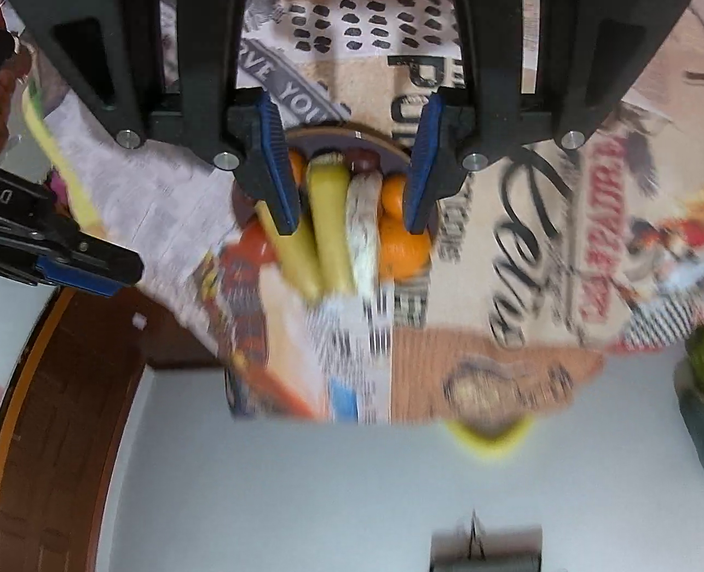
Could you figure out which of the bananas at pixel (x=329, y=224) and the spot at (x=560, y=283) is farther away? That would be the spot at (x=560, y=283).
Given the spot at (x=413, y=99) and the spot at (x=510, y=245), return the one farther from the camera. The spot at (x=510, y=245) is further away.
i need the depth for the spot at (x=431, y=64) That's 19.9 cm.
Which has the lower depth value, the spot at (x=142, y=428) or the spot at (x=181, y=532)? It's the spot at (x=181, y=532).
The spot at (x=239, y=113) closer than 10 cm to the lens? Yes.
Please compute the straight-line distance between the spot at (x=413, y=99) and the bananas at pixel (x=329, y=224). About 11.9 cm.
